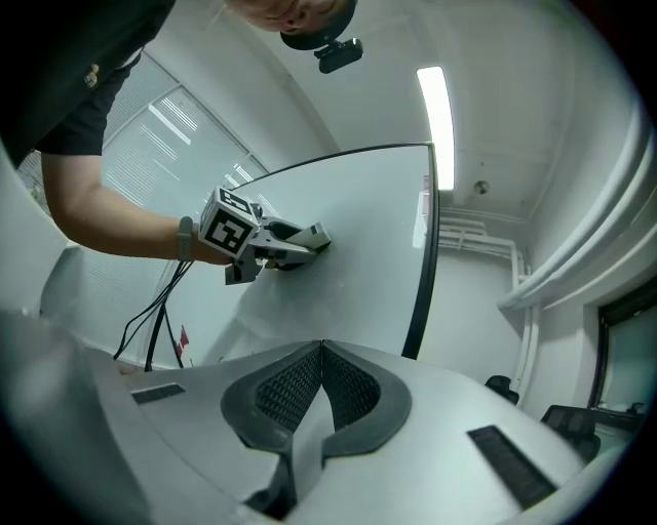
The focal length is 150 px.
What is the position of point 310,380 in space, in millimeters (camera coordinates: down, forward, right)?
(77, 85, -12)

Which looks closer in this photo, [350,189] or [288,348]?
[288,348]

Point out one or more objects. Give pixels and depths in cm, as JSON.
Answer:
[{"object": "whiteboard", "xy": [360, 256], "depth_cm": 25.0}]

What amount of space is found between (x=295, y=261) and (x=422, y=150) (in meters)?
0.42

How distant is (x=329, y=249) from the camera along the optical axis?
0.943 feet

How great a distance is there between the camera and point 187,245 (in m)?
0.19

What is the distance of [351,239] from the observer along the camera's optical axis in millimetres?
276

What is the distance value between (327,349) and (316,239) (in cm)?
21.1

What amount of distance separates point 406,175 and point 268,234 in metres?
0.31

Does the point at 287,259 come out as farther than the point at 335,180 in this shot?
No

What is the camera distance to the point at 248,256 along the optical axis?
23.1 cm

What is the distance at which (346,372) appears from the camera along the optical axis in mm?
74

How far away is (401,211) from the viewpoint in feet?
0.84

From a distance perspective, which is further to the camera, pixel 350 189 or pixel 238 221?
pixel 350 189

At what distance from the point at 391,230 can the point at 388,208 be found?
5.4 centimetres

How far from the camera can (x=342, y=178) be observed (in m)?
0.38

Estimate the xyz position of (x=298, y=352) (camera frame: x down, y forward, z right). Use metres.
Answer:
(0.055, 0.084, -0.019)

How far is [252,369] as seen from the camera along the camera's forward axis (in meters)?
0.06
